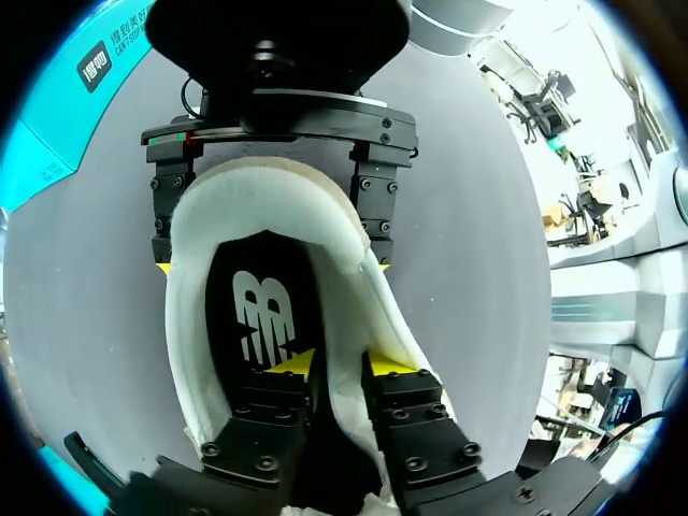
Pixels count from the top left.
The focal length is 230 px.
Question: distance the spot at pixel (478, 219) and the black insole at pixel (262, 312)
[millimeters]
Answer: around 231mm

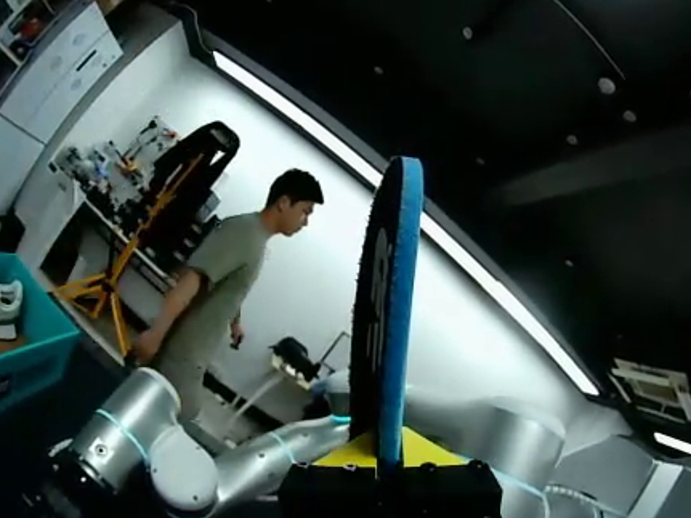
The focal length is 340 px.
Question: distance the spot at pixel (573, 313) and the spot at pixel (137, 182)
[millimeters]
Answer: around 4913mm

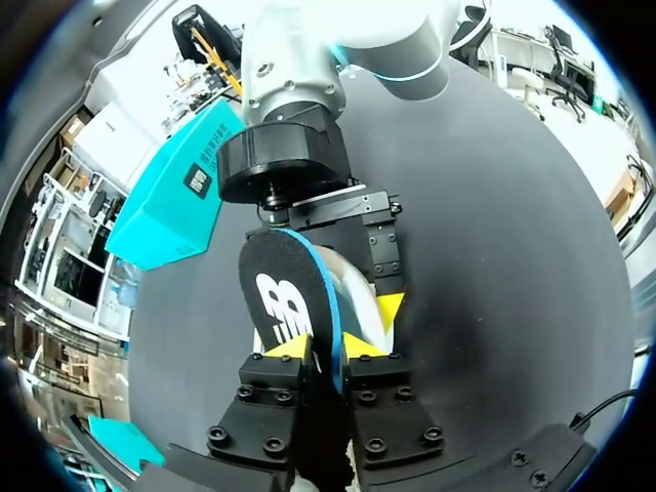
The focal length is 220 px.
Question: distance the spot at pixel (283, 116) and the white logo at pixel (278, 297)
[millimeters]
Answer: around 133mm

